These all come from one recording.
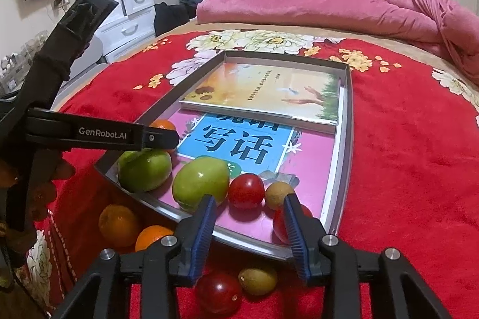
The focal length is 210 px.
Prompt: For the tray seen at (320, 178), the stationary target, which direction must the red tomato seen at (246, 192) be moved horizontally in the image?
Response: Right.

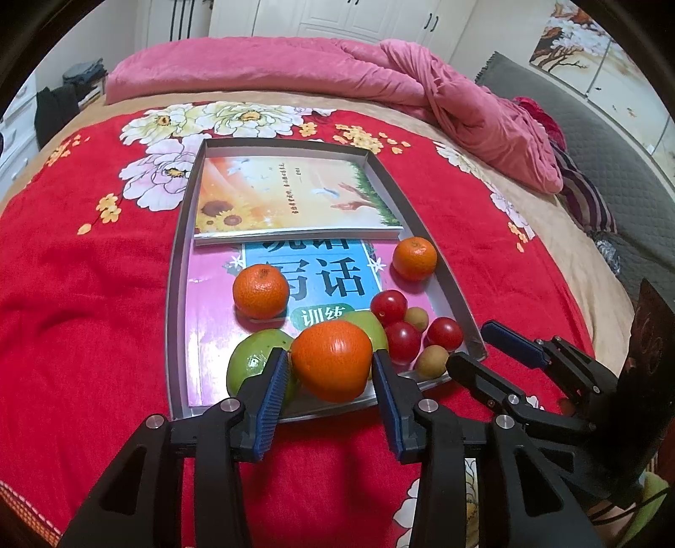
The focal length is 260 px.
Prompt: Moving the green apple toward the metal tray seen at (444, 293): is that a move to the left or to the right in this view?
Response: Right.

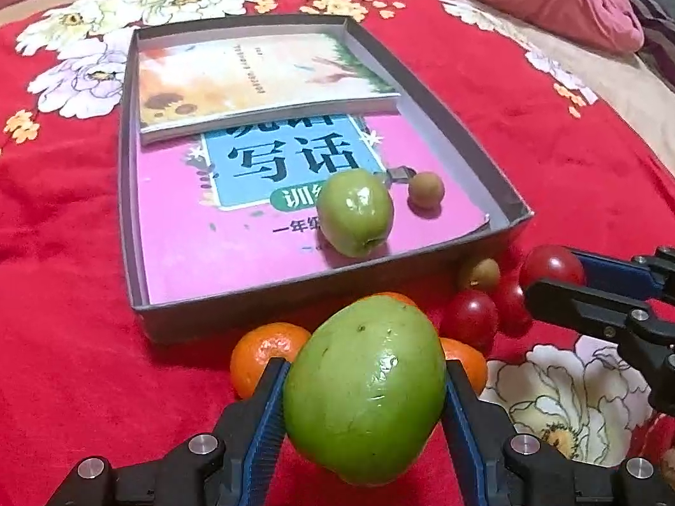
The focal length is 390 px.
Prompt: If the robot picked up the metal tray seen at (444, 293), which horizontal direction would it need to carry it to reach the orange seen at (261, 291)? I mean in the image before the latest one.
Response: Left.

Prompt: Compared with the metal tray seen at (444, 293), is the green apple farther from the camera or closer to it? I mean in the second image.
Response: Closer.

